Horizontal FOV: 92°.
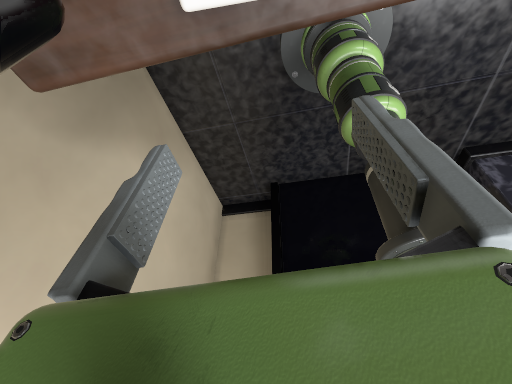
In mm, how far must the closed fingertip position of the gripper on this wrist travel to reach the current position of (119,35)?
314

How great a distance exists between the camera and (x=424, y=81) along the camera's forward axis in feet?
3.660

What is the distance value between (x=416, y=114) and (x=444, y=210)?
1.453 meters

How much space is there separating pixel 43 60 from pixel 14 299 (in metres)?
0.480

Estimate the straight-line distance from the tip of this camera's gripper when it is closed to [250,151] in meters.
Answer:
1.331

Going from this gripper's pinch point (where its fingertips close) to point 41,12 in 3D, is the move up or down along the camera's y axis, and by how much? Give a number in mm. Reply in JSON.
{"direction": "up", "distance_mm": 47}

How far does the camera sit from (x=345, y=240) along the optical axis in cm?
130.7

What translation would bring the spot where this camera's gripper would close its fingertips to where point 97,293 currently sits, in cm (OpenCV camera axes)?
(-5.0, 6.2, -6.6)

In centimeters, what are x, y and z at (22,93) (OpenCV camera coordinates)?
(-54.4, -22.9, 57.5)

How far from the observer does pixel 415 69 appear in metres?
1.076

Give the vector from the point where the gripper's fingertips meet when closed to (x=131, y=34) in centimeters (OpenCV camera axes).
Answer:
(-16.6, -17.8, 18.3)

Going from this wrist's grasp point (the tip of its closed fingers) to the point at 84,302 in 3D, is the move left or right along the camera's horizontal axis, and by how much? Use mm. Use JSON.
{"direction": "left", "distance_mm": 41}

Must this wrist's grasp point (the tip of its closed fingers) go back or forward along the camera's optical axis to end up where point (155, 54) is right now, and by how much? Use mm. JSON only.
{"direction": "forward", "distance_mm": 201}

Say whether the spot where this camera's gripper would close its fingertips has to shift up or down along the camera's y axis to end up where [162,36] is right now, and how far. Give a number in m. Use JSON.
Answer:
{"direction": "up", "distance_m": 0.176}

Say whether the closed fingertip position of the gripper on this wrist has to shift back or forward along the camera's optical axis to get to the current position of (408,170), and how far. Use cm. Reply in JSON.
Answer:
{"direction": "back", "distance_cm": 6.4}

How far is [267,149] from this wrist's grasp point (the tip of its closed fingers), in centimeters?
131.9

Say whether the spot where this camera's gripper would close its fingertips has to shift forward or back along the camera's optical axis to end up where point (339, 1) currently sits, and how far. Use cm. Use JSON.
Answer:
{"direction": "forward", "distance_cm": 15.1}

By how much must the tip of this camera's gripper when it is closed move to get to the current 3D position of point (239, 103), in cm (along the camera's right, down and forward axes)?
(-8.3, -40.8, 107.7)

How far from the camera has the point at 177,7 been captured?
0.302 metres

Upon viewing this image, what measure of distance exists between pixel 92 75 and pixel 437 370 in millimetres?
476
